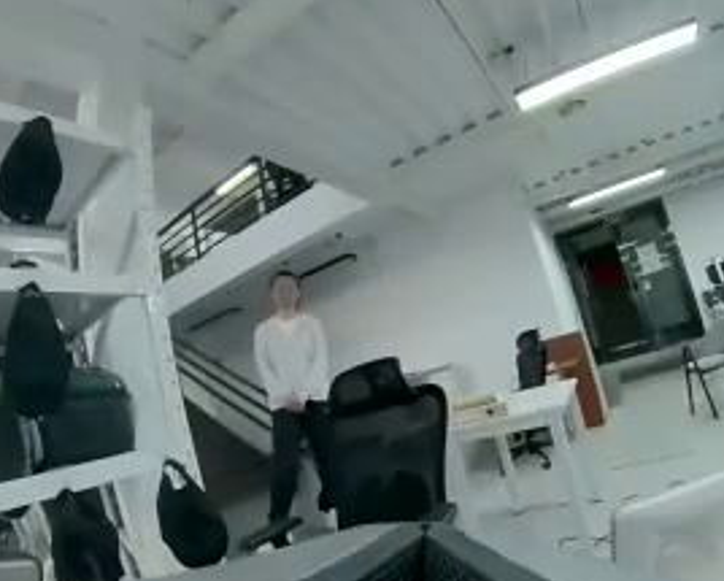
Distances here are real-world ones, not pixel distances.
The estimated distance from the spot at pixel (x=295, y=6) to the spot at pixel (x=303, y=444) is 2249 mm.
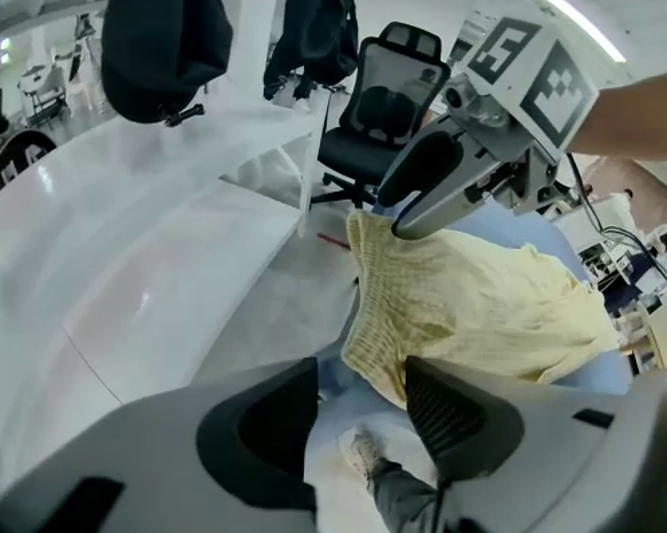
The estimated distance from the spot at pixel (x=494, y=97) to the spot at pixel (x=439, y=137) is 74 mm.
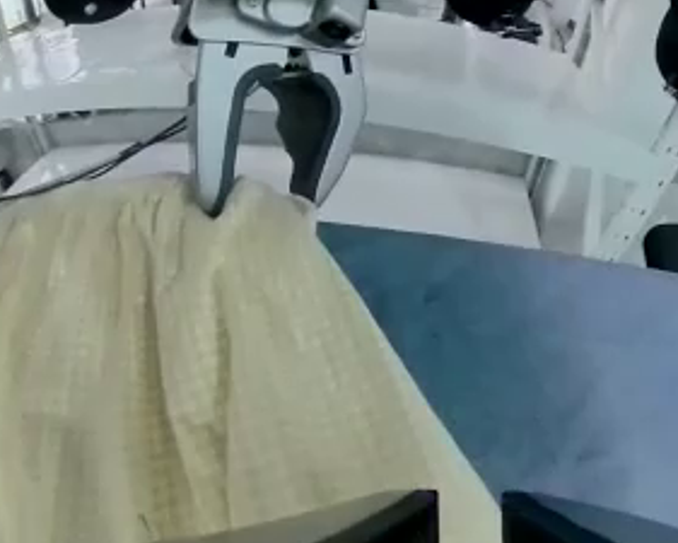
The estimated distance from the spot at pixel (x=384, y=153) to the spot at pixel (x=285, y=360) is 1173 mm.
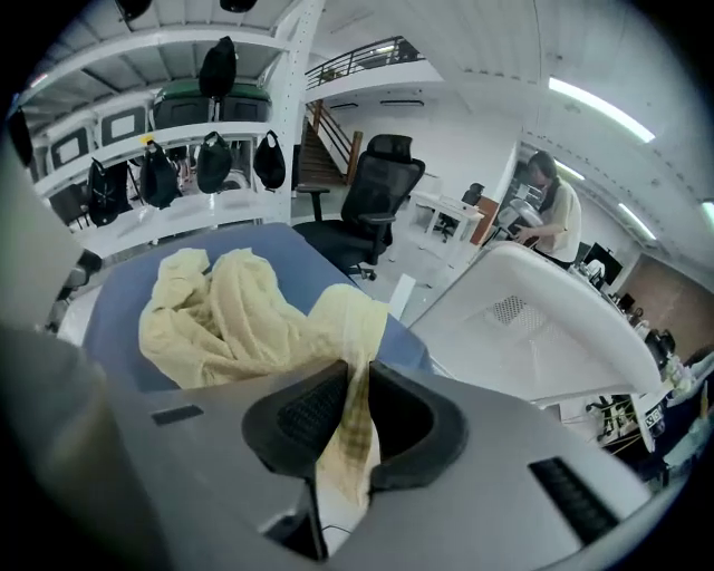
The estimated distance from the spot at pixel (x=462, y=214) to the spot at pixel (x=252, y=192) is 1619 mm.
